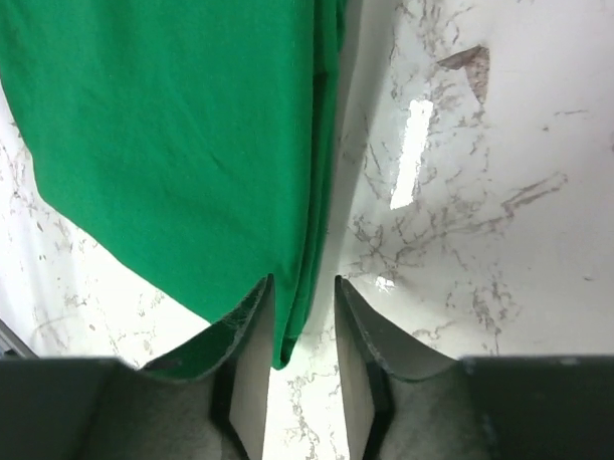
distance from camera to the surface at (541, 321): 12.4 centimeters.
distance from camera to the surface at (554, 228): 11.5 centimeters.
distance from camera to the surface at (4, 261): 45.7 centimeters.
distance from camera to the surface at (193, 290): 19.2 centimeters.
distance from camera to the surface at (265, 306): 12.0 centimeters.
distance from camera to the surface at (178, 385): 4.2 centimeters.
